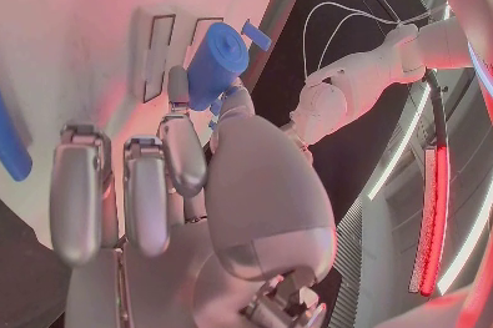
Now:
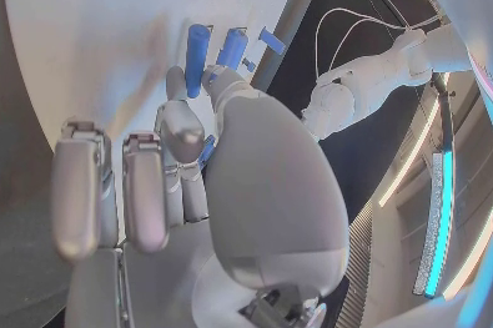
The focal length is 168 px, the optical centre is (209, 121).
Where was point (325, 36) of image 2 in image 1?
[313, 32]
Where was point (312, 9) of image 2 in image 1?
[300, 4]
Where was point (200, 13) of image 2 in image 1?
[161, 1]
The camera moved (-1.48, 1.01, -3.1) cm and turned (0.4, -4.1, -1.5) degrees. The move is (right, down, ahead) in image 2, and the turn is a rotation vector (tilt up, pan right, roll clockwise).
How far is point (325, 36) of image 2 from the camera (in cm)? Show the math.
Same point in image 1: (313, 32)
Lens distortion: too large to triangulate
Depth by eye ~ 54.9 cm
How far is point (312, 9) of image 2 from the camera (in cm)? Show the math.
Same point in image 1: (300, 4)
Lens distortion: too large to triangulate
Depth by eye ~ 55.0 cm
